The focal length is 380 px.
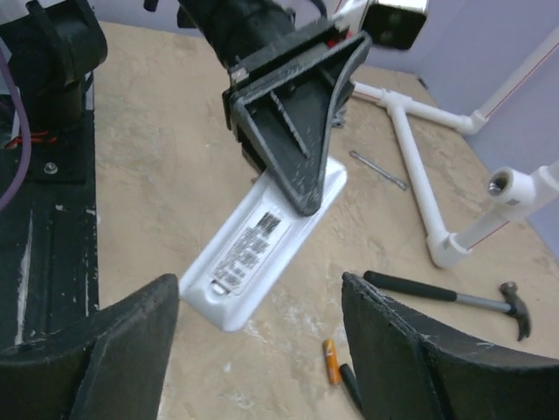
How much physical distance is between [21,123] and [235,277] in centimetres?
31.4

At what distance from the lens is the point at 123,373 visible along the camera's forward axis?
0.283ft

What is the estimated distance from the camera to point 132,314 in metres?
0.094

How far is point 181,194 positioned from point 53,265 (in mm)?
159

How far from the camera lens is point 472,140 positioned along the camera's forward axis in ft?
2.675

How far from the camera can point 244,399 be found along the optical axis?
33.6 centimetres

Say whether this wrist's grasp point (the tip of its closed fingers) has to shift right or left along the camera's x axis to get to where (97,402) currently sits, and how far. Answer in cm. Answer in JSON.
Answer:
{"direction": "left", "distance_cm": 2.8}

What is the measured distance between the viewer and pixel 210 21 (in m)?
0.270

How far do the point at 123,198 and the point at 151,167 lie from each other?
59 millimetres

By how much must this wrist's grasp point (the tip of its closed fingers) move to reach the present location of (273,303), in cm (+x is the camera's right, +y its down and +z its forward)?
(0.2, 7.2, 26.0)

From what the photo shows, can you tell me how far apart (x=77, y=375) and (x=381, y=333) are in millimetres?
71

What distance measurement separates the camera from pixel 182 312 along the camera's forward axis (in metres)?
0.365

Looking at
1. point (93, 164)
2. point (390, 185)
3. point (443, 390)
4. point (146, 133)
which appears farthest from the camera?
point (390, 185)

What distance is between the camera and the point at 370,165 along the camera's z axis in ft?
2.046

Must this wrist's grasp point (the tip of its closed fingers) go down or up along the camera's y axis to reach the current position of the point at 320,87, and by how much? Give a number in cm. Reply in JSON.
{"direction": "up", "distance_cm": 10.8}

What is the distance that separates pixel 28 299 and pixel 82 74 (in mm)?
227

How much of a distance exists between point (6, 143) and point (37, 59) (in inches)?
4.85

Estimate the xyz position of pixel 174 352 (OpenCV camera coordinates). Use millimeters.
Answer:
(-96, 129, 340)

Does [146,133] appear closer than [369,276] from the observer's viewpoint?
No

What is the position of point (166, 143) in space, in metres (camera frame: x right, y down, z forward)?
(-0.150, -0.087, 0.497)

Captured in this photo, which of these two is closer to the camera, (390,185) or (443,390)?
(443,390)

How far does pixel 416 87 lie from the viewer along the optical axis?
0.881 m

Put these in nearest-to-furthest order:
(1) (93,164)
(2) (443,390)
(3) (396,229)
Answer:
(2) (443,390) → (1) (93,164) → (3) (396,229)

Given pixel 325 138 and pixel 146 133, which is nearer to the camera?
pixel 325 138

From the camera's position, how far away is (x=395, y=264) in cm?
50.6

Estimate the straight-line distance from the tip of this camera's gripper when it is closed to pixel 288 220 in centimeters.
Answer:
9.3

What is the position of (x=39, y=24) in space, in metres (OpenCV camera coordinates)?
(-0.213, -0.164, 0.327)
